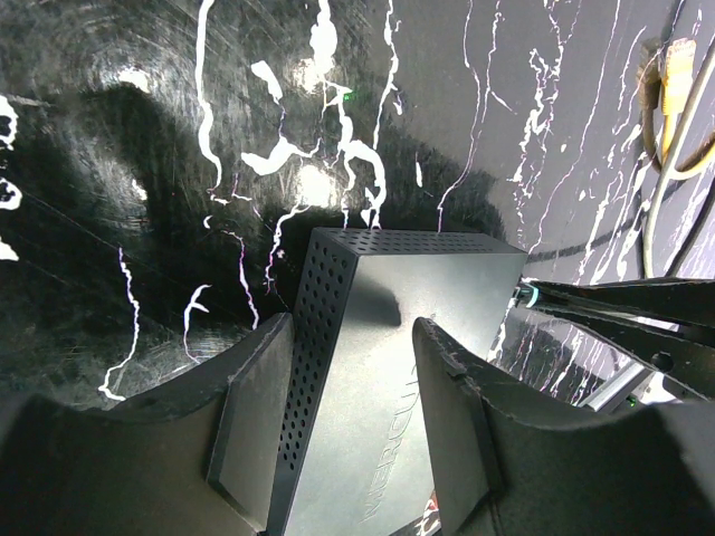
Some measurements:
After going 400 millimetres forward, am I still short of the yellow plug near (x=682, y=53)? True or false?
False
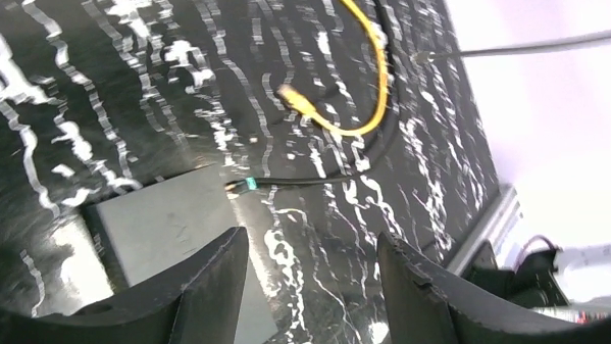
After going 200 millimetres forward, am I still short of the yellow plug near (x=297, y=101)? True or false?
True
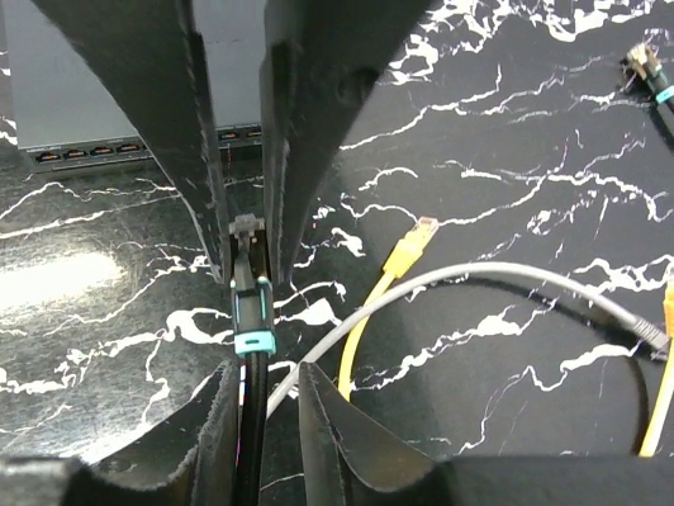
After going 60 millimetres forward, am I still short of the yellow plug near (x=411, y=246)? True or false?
True
